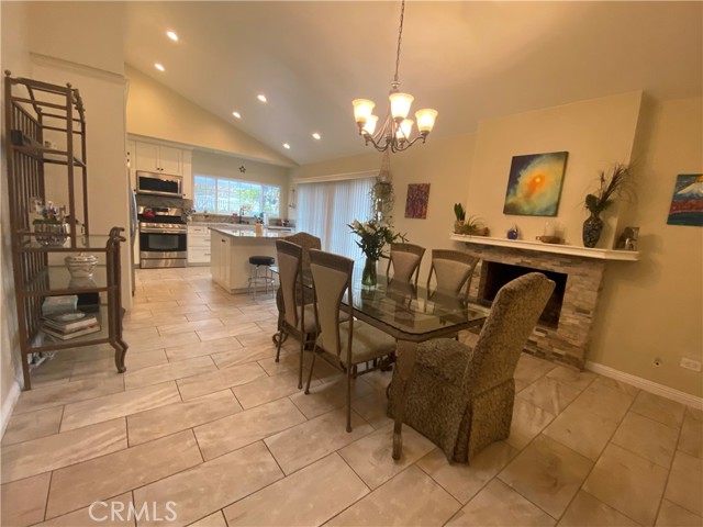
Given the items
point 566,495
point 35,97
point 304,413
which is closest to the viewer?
point 566,495

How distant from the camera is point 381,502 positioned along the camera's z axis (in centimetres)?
144

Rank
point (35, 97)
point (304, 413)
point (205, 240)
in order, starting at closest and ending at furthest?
point (304, 413) → point (35, 97) → point (205, 240)

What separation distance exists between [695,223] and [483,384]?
96.1 inches

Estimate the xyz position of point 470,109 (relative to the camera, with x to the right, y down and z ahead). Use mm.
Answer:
(1390, -1800, 3547)

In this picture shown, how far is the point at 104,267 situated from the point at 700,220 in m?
4.73

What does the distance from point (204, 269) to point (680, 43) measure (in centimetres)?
697

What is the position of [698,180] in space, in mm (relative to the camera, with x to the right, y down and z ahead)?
(2801, -670, 2457)

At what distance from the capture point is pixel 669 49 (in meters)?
2.23

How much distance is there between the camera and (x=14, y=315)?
2082 mm

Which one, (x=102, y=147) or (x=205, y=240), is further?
(x=205, y=240)

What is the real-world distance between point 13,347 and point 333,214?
518 cm

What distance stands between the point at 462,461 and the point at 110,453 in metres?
1.89

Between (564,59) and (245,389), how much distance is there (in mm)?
3712

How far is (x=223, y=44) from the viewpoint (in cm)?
395

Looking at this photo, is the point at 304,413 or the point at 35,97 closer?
the point at 304,413

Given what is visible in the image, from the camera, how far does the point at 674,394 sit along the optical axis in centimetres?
261

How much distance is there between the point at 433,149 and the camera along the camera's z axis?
4.39m

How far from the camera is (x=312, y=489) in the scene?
1482 millimetres

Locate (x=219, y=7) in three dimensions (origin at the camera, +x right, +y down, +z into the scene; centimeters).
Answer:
(-146, -282, 335)

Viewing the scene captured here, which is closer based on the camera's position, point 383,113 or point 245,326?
point 245,326

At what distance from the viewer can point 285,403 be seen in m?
2.12

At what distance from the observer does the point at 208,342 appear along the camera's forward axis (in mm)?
2957
